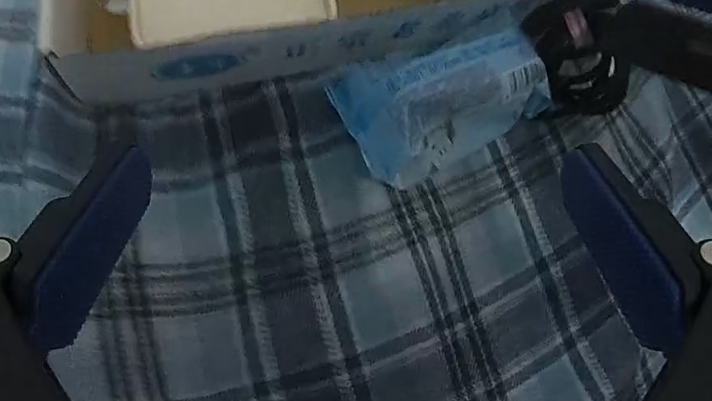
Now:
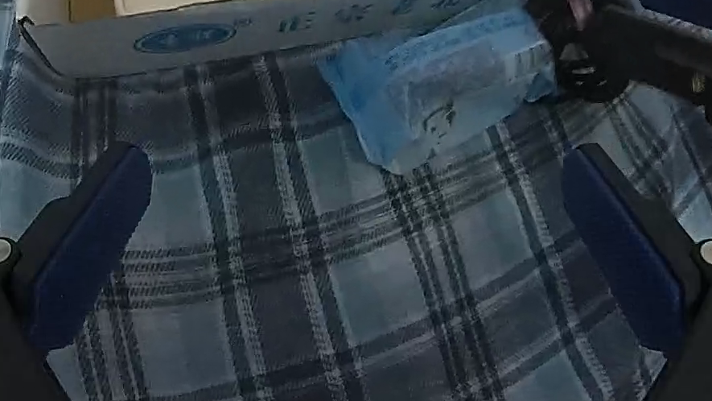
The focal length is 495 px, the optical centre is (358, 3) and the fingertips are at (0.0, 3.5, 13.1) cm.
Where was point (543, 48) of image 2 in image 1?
[537, 66]
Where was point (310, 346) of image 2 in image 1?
[320, 352]
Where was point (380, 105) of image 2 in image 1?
[382, 124]
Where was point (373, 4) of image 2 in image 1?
[375, 29]
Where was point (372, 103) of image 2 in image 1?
[375, 123]
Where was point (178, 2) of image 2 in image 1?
[191, 31]
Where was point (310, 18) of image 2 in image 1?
[315, 45]
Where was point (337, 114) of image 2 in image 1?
[342, 134]
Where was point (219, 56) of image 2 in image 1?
[231, 82]
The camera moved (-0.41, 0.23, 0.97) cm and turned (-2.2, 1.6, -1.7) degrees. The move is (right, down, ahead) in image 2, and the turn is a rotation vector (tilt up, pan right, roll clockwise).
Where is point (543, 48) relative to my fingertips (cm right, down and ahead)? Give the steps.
In image 1: (537, 66)
Lens distortion: small
Without the rotation = (537, 66) rotated by (2.2, -1.6, 1.7) degrees = (519, 51)
Disparity in x = 519 - 543 = -24 px
Pixels from centre = 519 - 358 = 161 px
Depth = (focal length * move right - pixels from centre * move ahead) / disparity = (495 * (-0.41) - 161 * 0.97) / (-24) = (-202.95 - 156.17) / (-24) = -359.12 / (-24) = 15.0 cm
Right of the camera ≈ 5.9 cm
Down from the camera ≈ 1.4 cm
From the fingertips = (right, down, depth) - fingertips = (5.9, 1.4, 15.0) - (0.0, 3.5, 13.1) = (5.9, -2.1, 1.9) cm
Between the fingers? no
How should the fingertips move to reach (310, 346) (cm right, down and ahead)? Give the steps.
In image 1: (320, 352)
Lens distortion: too large to triangulate
Estimated depth ≈ 11.4 cm
Right of the camera ≈ -1.4 cm
Down from the camera ≈ 9.6 cm
From the fingertips = (right, down, depth) - fingertips = (-1.4, 9.6, 11.4) - (0.0, 3.5, 13.1) = (-1.4, 6.1, -1.7) cm
Between the fingers? no
